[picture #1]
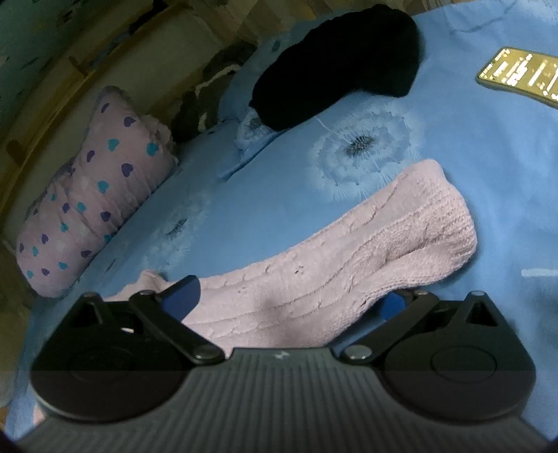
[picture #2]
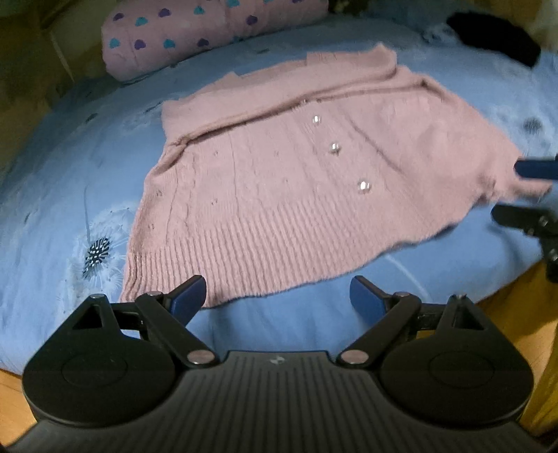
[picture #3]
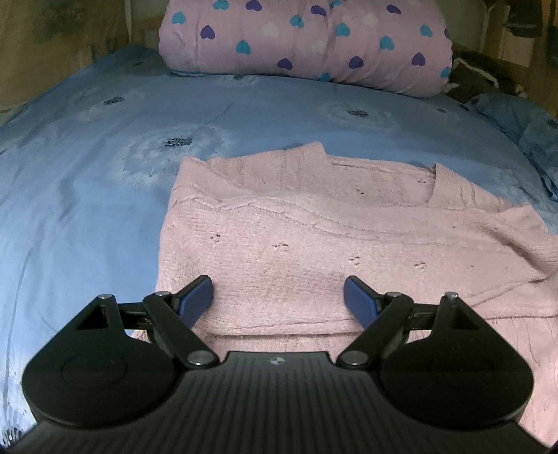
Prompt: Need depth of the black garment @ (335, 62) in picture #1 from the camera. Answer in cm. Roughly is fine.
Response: Around 33 centimeters

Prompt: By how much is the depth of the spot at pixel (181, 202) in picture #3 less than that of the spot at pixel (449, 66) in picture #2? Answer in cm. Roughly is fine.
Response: 18 centimeters

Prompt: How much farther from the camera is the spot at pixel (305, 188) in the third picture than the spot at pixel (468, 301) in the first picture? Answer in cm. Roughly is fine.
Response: 19 centimeters

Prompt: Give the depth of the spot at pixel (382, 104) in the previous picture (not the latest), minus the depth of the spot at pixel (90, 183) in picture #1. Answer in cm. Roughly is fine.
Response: -36 centimeters

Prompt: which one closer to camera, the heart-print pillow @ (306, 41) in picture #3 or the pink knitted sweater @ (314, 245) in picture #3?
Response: The pink knitted sweater

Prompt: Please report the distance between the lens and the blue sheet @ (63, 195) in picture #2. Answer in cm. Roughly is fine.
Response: Around 37 centimeters

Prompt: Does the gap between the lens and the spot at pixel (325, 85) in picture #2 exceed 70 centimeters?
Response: No

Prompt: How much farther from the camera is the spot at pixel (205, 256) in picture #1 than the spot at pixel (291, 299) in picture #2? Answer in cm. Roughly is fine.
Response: 11 centimeters

